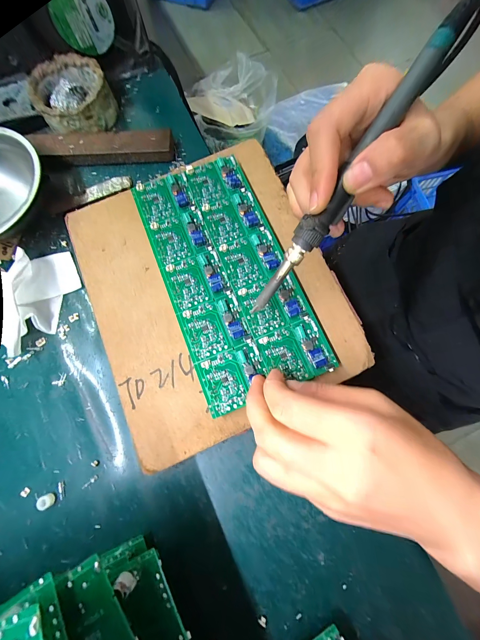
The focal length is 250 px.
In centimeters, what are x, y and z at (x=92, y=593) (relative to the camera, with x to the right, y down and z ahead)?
(-7.5, 13.9, 12.9)

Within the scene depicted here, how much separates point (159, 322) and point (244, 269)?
0.292ft

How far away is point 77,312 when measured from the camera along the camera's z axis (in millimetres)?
251

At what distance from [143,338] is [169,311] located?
33 millimetres

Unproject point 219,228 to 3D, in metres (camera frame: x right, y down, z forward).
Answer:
(-0.019, -0.085, 0.232)

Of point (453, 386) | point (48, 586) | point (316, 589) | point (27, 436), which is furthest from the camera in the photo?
point (453, 386)

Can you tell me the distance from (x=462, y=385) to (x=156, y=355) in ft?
1.175

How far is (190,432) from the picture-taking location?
0.670ft

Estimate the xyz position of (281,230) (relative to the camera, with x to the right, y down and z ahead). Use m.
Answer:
(0.040, -0.087, 0.245)

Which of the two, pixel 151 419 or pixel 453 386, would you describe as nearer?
pixel 151 419

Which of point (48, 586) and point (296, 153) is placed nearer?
point (48, 586)

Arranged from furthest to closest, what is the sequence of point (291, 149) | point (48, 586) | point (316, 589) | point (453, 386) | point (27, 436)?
1. point (291, 149)
2. point (453, 386)
3. point (27, 436)
4. point (316, 589)
5. point (48, 586)

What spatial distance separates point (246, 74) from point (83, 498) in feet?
2.780

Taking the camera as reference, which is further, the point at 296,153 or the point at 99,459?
the point at 296,153

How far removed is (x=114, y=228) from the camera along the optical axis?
0.251 metres

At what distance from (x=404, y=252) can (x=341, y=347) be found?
0.573ft

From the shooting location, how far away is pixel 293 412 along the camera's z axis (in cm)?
13.8

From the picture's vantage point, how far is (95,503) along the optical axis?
208mm

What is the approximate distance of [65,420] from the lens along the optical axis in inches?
8.87

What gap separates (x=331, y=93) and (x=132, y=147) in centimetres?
91.4

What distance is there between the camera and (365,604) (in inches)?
7.34

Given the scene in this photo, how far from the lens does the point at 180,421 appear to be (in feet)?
0.678

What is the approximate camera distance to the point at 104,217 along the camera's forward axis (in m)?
0.257
